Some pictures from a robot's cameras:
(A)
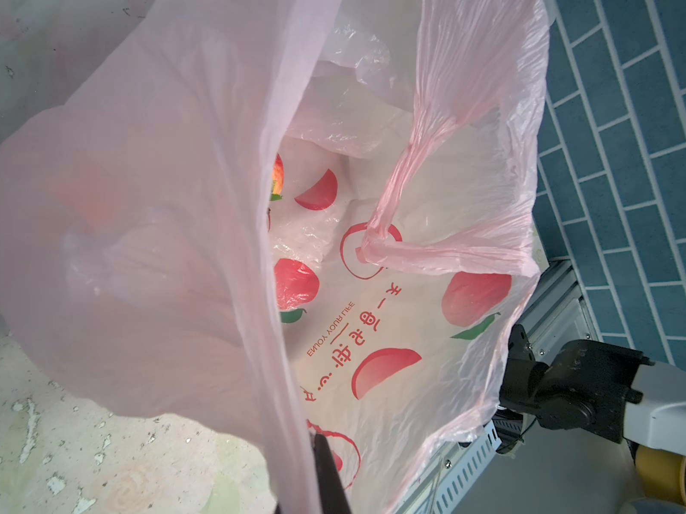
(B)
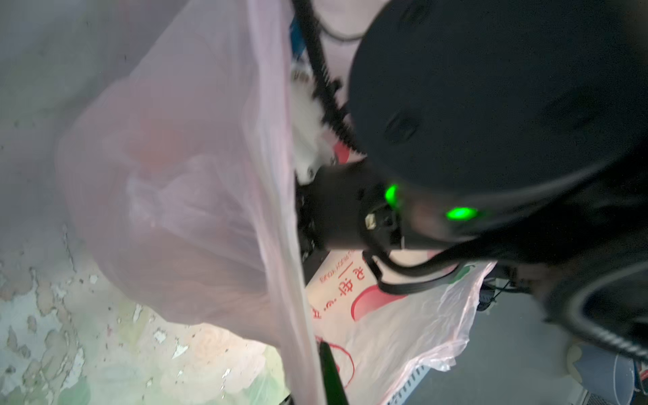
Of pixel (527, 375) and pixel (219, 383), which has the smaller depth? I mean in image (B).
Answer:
That's pixel (219, 383).
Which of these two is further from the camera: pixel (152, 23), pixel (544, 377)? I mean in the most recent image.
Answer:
That would be pixel (544, 377).
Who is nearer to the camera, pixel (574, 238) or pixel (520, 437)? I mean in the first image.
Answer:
Pixel (520, 437) is nearer.
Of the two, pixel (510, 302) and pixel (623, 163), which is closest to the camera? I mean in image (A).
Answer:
Pixel (510, 302) is the nearer one.
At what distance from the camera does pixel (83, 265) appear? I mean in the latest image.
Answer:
It's about 20.8 cm away.
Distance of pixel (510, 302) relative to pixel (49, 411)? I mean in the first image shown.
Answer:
About 33.7 cm.
